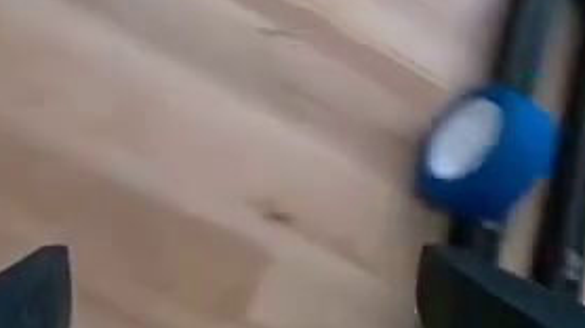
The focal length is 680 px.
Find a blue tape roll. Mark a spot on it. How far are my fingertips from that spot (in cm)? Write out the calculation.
Where the fingertips would meet: at (260, 268), depth ≈ 10.9 cm
Blue tape roll: at (489, 144), depth ≈ 31.4 cm
Ahead = object depth − fingertip depth = 31.4 − 10.9 = 20.5 cm
Right of the fingertips ≈ 12.6 cm
Down from the fingertips ≈ -2.2 cm
Total distance = √(ahead² + right² + down²) = √(20.5² + 12.6² + (-2.2)²) = 24.2 cm
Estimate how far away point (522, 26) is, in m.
0.39
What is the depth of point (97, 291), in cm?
28.3
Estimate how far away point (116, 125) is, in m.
0.30
